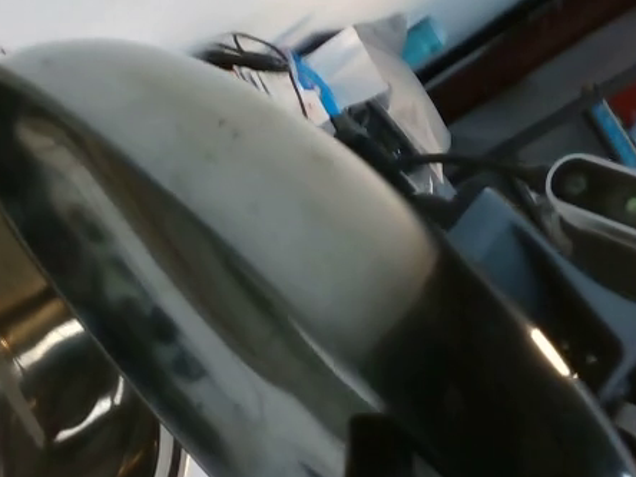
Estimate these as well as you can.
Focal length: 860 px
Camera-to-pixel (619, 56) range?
1515 mm

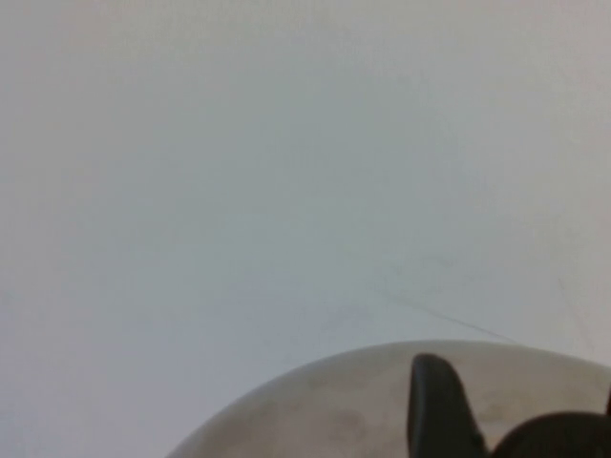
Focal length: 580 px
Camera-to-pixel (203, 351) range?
501 mm

